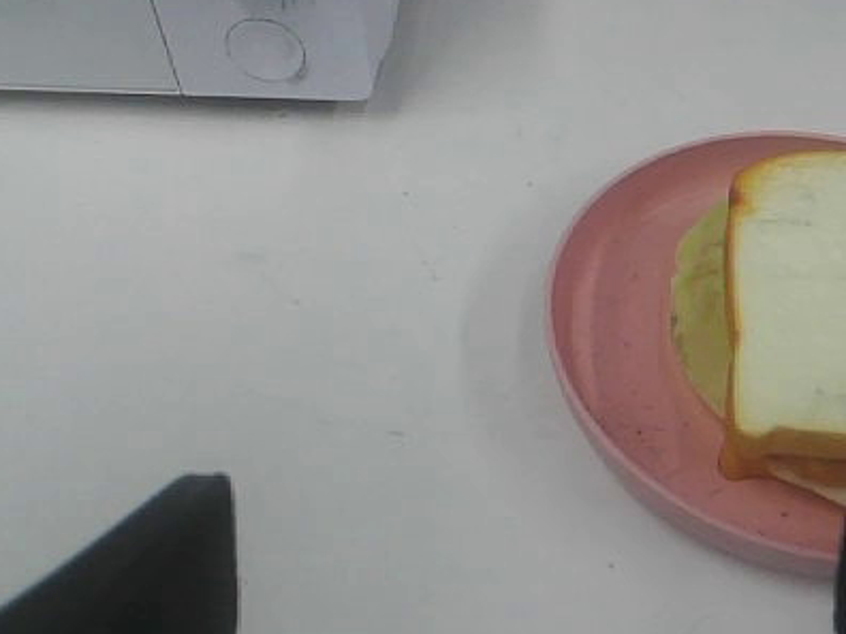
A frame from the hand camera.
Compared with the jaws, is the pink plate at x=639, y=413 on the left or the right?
right

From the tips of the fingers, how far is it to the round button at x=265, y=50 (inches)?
16.4 inches

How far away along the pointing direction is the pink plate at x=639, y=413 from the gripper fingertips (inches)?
10.5 inches

